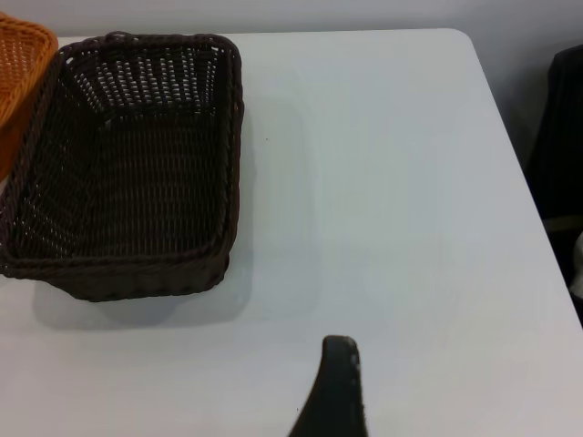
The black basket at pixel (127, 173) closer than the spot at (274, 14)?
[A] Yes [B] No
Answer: A
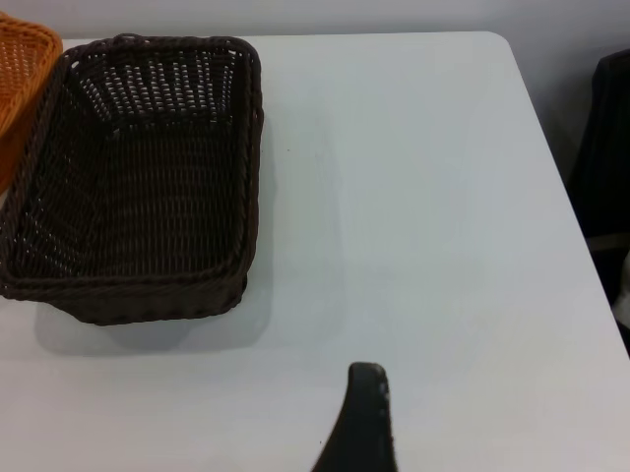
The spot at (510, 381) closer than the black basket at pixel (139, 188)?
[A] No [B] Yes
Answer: B
